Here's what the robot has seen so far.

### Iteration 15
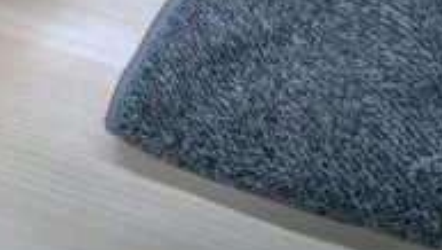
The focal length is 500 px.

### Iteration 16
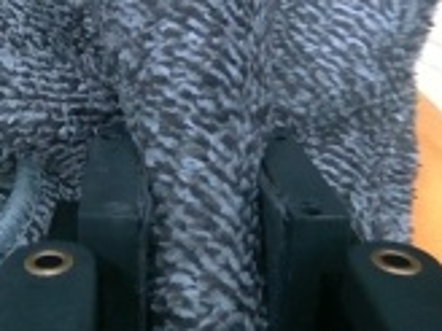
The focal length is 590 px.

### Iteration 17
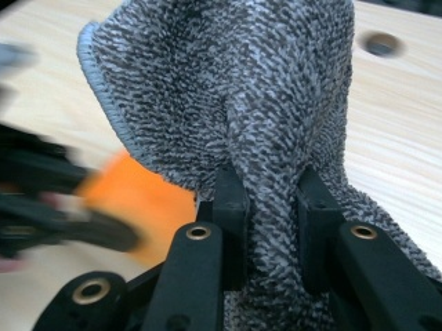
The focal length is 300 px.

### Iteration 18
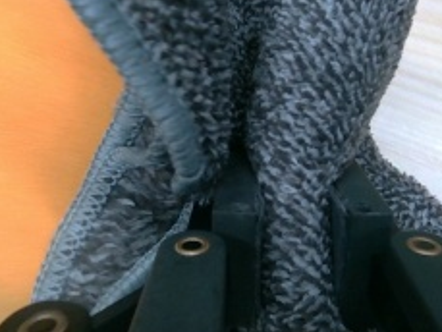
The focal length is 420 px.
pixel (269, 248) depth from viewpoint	8 centimeters
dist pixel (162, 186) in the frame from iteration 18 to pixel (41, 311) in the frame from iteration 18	3 centimeters
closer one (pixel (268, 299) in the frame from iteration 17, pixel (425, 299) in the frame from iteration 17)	pixel (425, 299) in the frame from iteration 17
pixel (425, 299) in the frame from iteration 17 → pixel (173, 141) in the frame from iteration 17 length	7 centimeters
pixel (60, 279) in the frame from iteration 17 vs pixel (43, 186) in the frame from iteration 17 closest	pixel (43, 186) in the frame from iteration 17
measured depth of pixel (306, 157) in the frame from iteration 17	8 centimeters
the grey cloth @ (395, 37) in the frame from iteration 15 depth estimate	16 centimeters
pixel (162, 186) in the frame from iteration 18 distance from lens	9 centimeters
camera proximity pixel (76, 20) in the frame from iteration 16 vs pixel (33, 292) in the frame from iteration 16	pixel (33, 292) in the frame from iteration 16
